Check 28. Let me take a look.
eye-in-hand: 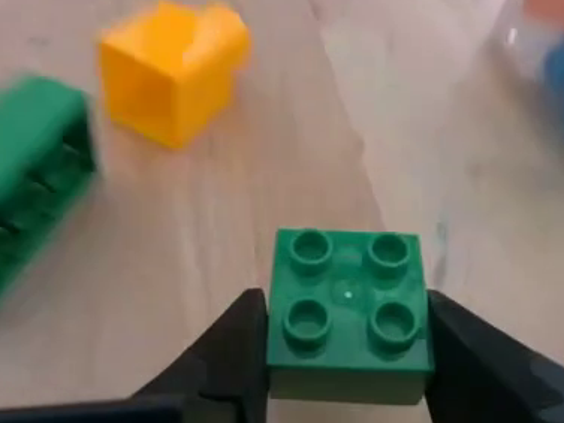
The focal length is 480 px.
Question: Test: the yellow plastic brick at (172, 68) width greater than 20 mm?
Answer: yep

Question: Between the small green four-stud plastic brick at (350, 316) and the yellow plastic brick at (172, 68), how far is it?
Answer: 99 mm

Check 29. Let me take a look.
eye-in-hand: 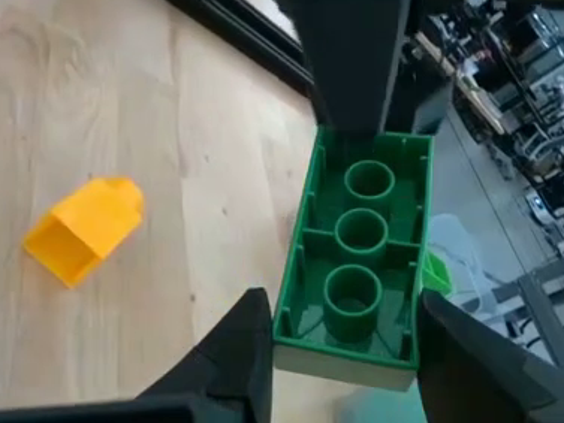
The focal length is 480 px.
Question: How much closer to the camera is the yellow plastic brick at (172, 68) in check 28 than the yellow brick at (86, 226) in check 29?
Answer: 68 mm

